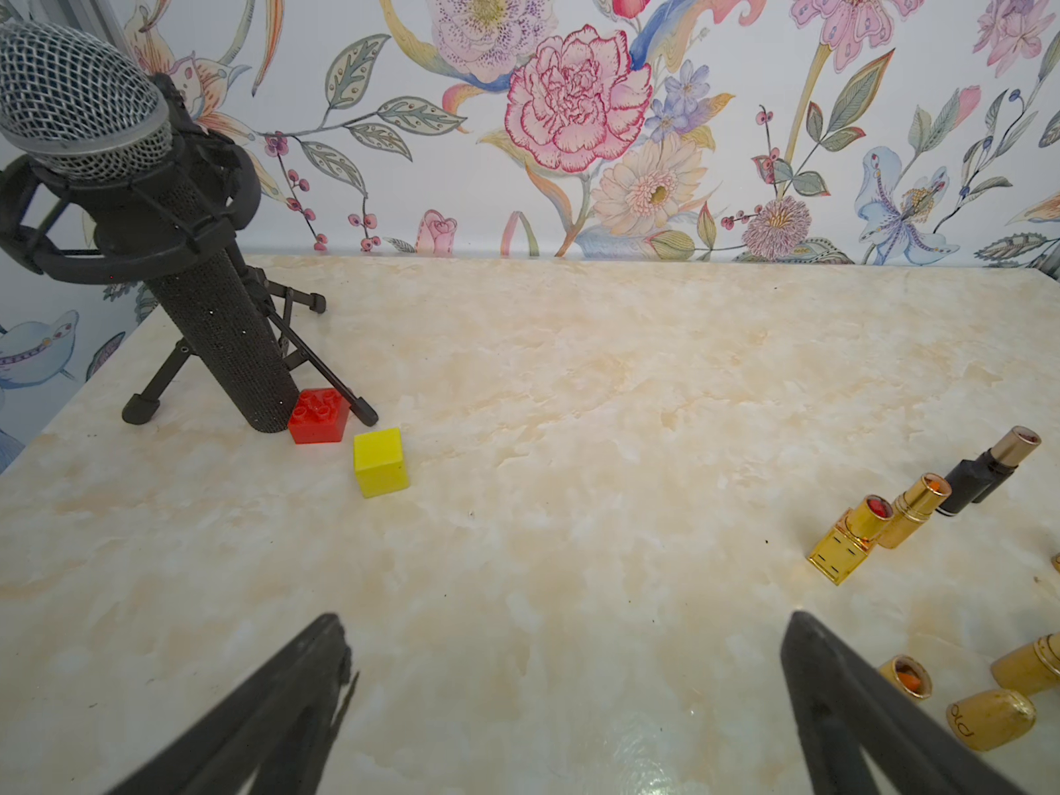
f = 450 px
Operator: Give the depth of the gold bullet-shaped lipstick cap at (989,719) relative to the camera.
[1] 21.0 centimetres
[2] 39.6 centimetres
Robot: [1] 21.0 centimetres
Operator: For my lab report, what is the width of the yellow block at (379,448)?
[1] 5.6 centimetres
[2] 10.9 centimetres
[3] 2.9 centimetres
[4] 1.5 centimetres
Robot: [3] 2.9 centimetres
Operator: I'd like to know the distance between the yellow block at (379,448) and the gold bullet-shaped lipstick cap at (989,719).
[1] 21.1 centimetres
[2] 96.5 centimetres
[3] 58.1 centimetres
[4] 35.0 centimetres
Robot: [4] 35.0 centimetres
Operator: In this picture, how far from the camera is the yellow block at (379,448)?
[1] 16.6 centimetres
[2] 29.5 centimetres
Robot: [2] 29.5 centimetres
